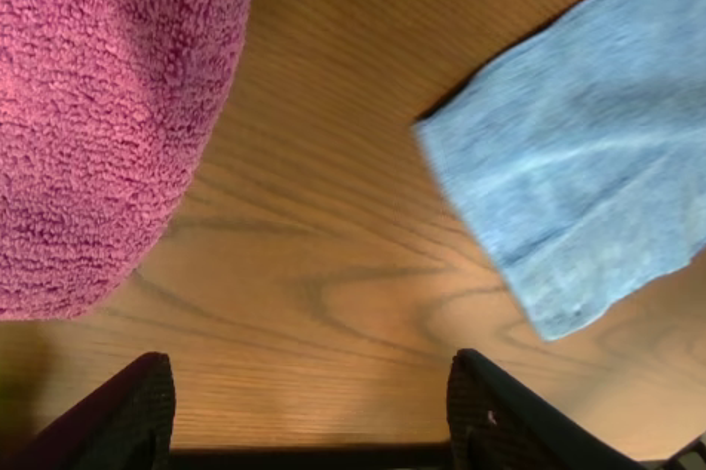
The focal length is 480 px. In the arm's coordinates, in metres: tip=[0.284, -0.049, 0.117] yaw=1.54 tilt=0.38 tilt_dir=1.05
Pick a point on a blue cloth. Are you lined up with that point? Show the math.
Blue cloth: pixel (599, 143)
Going straight down, the gripper lands at: (193, 107)
Gap right in the image ≈ 0.233 m
Gap up in the image ≈ -0.053 m
Image right, in the arm's axes = (cos(yaw), sin(yaw)) = (cos(1.54), sin(1.54)) = (0.031, 1.000)
Image up, in the arm's axes = (-sin(yaw), cos(yaw)) = (-1.000, 0.031)
Move = gap right × image right + gap up × image up = 0.233 × (0.031, 1.000) + (-0.053) × (-1.000, 0.031) = (0.060, 0.231) m
New position = tip + move = (0.284, -0.049) + (0.060, 0.231) = (0.344, 0.182) m
Length of the move = √(0.060² + 0.231²) = 0.239 m
Lined up (within 0.02 m)? 0.239 ≥ 0.02, so no
